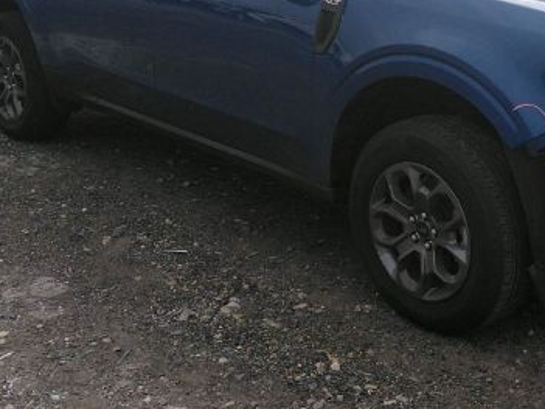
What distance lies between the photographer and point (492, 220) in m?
3.25

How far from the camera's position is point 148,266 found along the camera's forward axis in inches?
173

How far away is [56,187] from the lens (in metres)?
5.40

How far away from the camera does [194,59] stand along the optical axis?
449 cm

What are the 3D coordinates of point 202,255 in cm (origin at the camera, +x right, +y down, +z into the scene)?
(-31, 23, 447)

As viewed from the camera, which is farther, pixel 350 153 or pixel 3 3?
pixel 3 3

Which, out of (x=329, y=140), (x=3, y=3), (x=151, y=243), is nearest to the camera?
(x=329, y=140)

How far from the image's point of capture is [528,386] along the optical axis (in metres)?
3.33

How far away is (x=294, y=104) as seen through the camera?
13.2ft

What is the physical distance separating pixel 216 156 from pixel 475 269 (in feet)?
5.58

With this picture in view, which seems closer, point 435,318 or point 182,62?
point 435,318

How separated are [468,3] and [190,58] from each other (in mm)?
1599

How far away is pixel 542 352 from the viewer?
3.54m

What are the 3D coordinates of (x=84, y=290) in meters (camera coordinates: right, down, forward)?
(-0.77, 0.35, 4.20)

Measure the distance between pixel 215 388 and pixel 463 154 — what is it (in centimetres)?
117

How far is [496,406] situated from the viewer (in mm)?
3233

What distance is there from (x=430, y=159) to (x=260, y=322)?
0.97m

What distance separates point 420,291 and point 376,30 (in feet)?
3.26

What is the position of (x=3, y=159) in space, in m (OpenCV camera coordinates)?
(-1.57, -0.28, 5.92)

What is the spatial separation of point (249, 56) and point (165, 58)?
66 centimetres

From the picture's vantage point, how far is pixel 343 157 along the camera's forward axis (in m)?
3.96

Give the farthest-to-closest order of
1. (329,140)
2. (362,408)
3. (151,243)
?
(151,243) → (329,140) → (362,408)
